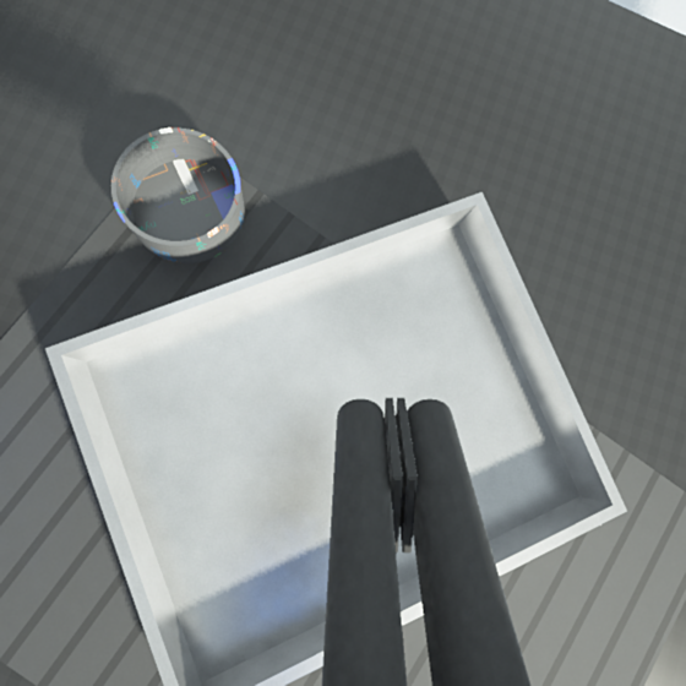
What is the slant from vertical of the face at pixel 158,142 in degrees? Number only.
0
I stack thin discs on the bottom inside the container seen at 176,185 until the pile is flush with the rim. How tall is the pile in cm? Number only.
2.8
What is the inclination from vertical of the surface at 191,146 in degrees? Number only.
0
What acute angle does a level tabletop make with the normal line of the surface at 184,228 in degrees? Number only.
90
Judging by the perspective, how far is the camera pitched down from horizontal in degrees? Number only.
79
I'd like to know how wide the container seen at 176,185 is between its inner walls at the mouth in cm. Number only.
6.0
